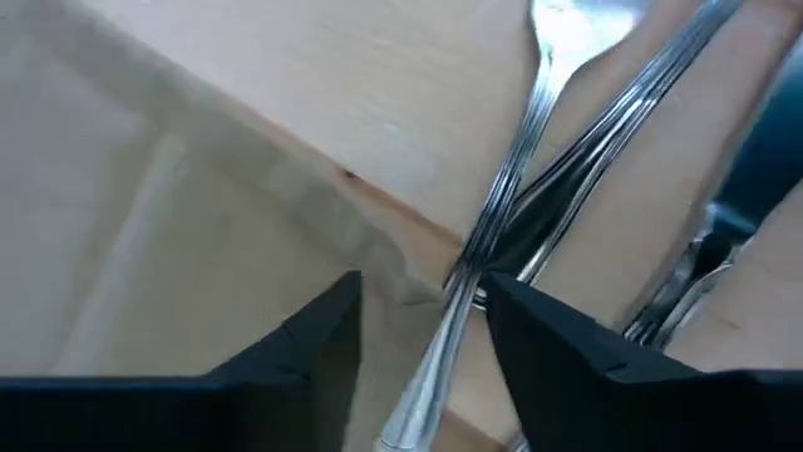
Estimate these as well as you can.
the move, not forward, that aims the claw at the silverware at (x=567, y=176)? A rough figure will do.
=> 0.03m to the right, then 0.03m up
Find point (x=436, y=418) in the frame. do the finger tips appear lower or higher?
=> higher
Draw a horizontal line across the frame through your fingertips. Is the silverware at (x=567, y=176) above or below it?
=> above
